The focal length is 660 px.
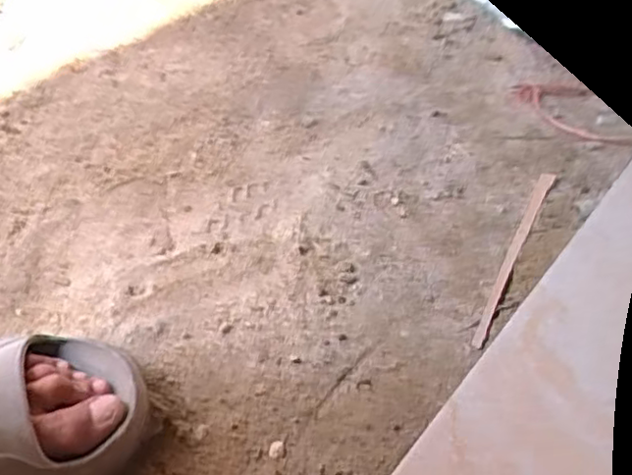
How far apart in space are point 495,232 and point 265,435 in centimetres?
28.0

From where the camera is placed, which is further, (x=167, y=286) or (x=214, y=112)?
(x=214, y=112)

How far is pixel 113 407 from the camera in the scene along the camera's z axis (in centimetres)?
41.3

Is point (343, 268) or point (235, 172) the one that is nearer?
point (343, 268)

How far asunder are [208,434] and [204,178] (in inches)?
10.79

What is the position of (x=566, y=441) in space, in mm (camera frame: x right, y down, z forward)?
(120, 97, 316)

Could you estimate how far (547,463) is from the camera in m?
0.309

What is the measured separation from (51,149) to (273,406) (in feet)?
1.267

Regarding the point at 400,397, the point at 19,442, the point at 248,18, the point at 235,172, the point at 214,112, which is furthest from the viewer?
the point at 248,18

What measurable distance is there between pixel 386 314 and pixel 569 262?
16.7 centimetres

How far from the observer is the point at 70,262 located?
0.563m

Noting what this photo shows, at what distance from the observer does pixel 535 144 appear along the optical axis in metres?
0.682

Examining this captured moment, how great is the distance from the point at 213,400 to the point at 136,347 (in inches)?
2.90

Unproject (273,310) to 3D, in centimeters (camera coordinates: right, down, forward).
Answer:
(-3.4, 5.7, 52.1)

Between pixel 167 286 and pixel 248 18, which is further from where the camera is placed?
pixel 248 18

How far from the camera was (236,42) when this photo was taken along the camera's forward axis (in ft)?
2.876

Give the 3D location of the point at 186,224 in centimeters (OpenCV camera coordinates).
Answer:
(-11.6, -1.2, 59.4)

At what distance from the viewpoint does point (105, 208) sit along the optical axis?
614 millimetres

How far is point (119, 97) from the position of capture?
763mm

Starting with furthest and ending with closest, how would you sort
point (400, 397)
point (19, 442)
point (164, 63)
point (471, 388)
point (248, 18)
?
point (248, 18) > point (164, 63) > point (400, 397) > point (19, 442) > point (471, 388)

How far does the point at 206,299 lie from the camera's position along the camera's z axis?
0.530 meters

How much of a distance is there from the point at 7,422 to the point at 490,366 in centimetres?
27.4

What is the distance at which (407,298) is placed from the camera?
0.535m
